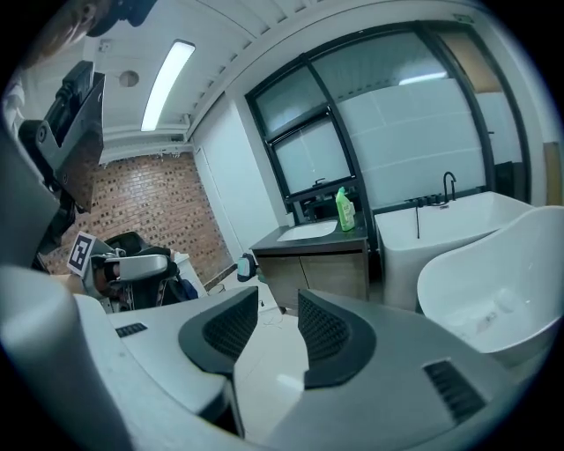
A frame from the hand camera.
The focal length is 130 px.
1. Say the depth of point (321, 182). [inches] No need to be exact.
58
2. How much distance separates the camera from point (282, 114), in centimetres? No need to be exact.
141
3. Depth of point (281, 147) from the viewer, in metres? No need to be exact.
1.56
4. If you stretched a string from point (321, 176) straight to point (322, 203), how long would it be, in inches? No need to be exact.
13
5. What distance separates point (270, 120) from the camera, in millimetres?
1515
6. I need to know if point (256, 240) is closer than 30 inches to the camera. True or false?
False
